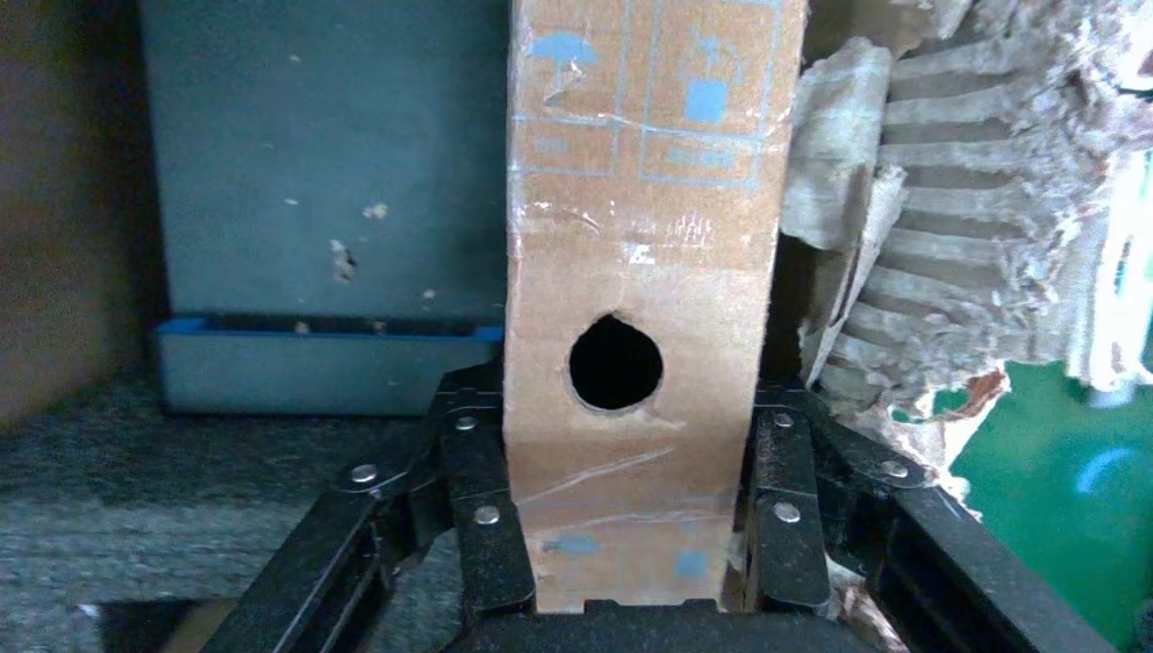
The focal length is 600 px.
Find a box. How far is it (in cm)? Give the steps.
Pixel: (638, 271)
Opposite edges: (507, 303), (767, 307)
Size in the image = sqrt((767 - 507)**2 + (307 - 303)**2) = 260 px
True size ~ 4.8 cm
Depth = focal length * true size / size in the image = 600 * 4.8 / 260 = 11.1 cm
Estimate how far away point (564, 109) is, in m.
0.099
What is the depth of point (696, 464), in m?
0.118
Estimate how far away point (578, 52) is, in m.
0.097
